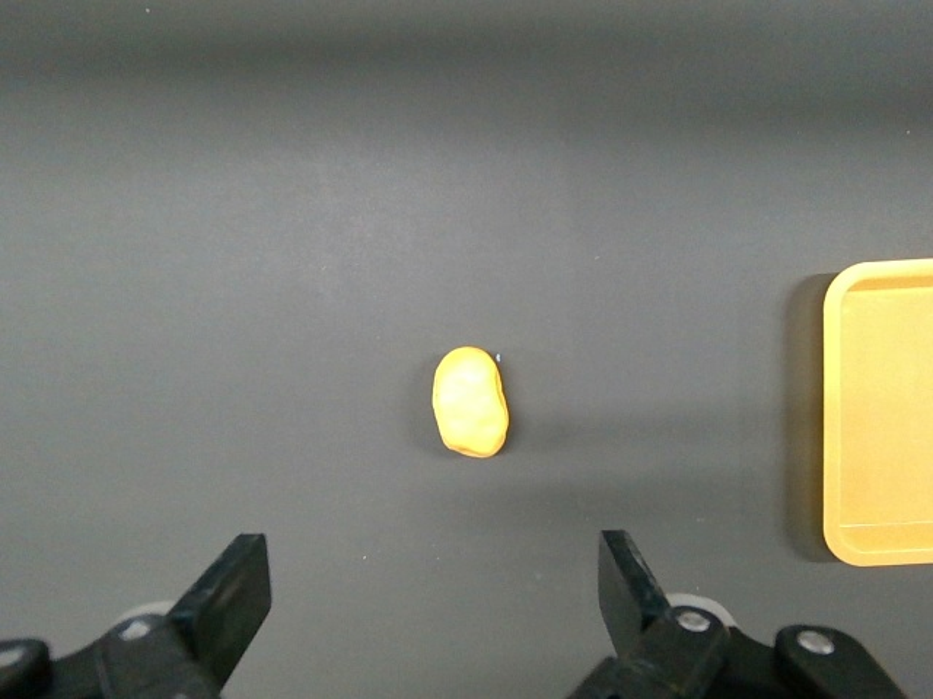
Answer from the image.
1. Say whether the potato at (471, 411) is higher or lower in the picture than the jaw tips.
In the picture, the potato at (471, 411) appears higher than the jaw tips.
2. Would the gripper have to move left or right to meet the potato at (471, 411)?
Right for the potato at (471, 411).
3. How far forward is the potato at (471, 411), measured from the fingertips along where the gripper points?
289 mm or so.
